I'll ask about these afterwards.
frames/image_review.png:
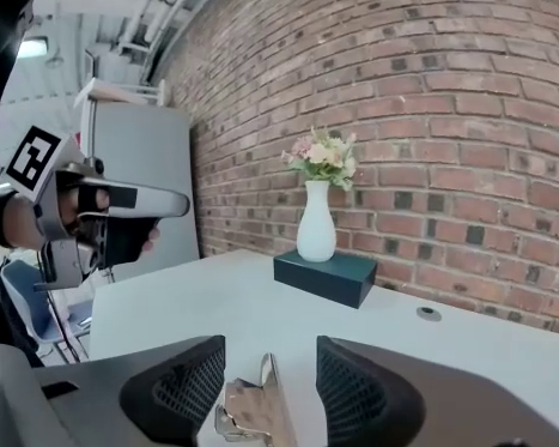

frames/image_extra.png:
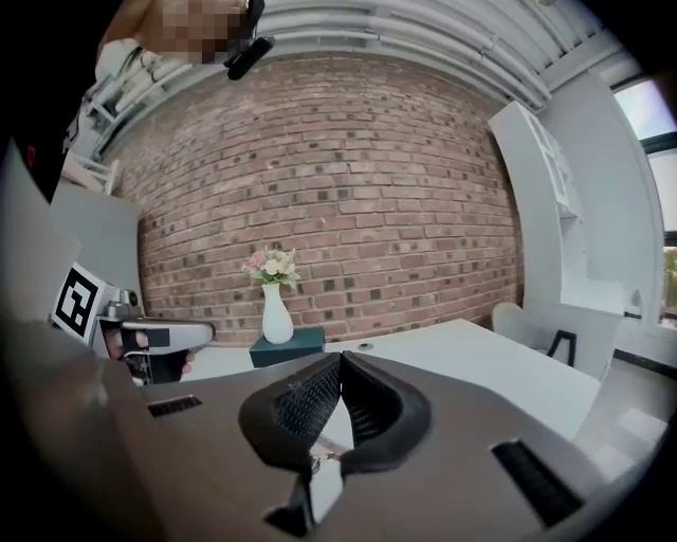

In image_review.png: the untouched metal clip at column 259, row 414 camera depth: 12.5 cm
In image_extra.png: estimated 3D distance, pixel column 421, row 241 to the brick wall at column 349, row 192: 37.4 cm
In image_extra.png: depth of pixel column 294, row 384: 6.4 cm
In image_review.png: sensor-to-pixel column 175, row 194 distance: 17.2 cm
